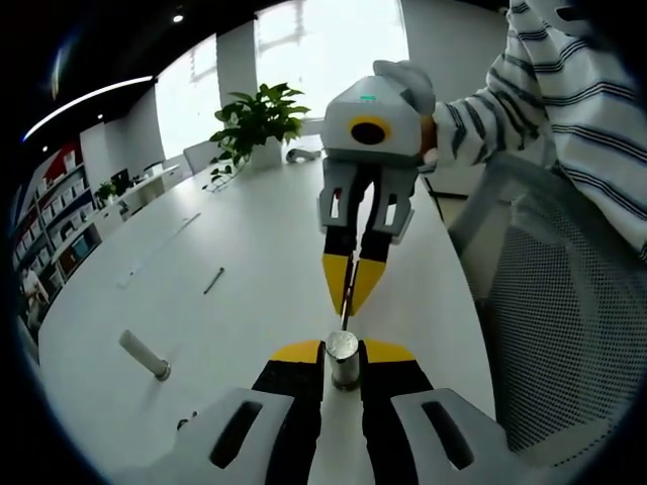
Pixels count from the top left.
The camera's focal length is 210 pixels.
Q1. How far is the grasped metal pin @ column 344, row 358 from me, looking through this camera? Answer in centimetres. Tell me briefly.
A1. Roughly 11.0 cm.

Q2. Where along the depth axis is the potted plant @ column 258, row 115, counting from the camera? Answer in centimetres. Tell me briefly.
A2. I'd estimate 67.4 cm.

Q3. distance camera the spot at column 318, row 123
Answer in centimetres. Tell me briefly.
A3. The depth is 213.4 cm.

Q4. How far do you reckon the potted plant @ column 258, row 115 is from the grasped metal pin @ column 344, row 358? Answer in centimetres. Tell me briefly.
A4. 86.4 cm

